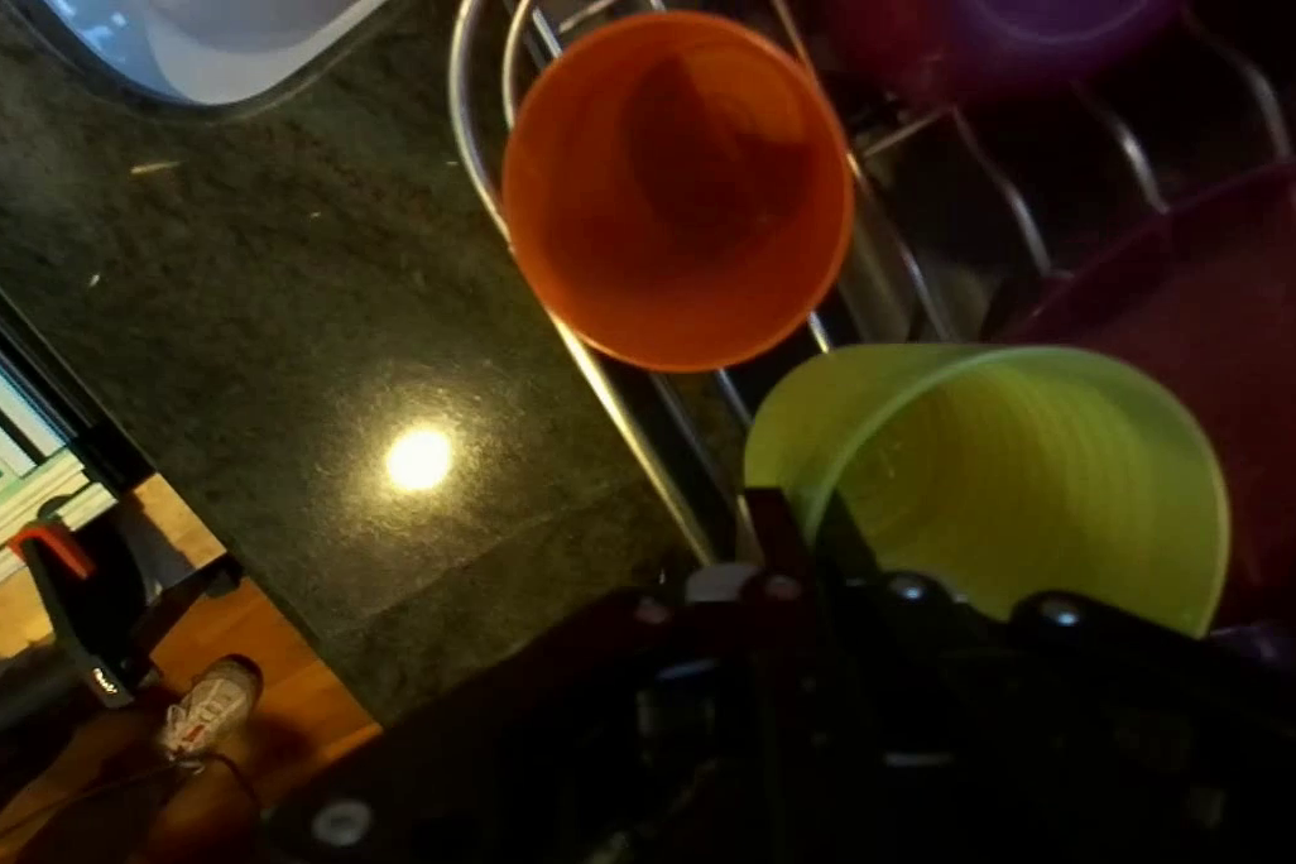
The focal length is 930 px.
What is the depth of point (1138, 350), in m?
0.27
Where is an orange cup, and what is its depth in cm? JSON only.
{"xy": [676, 190], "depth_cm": 26.6}
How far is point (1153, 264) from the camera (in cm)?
25.3
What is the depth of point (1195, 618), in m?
0.17
